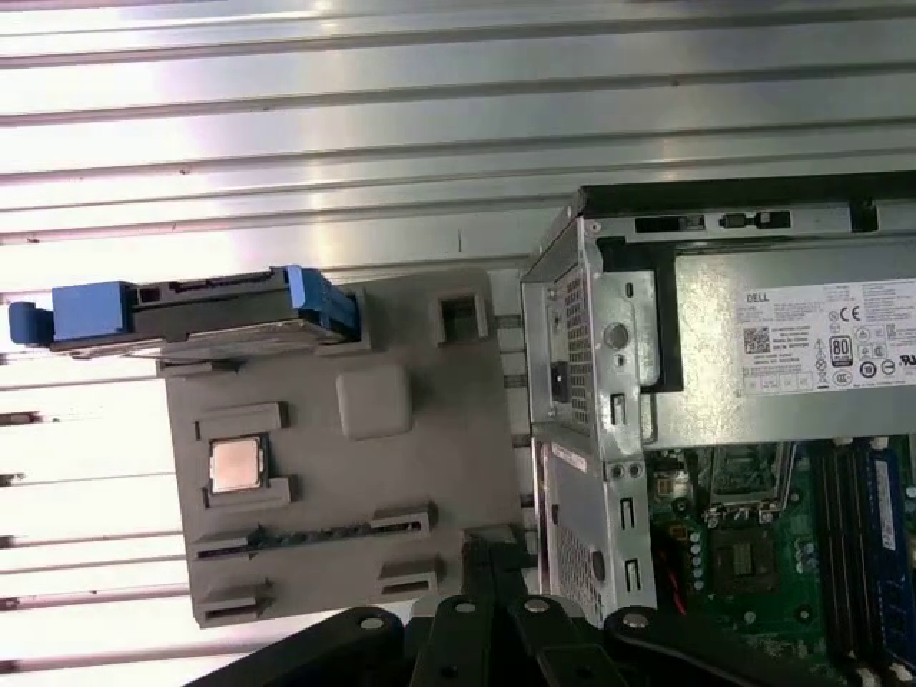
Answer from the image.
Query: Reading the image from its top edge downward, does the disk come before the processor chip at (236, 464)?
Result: yes
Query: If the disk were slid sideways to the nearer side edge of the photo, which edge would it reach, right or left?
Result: left
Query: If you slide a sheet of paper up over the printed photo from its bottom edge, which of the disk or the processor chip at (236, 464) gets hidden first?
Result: the processor chip
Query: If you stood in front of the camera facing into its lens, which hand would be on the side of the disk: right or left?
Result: right
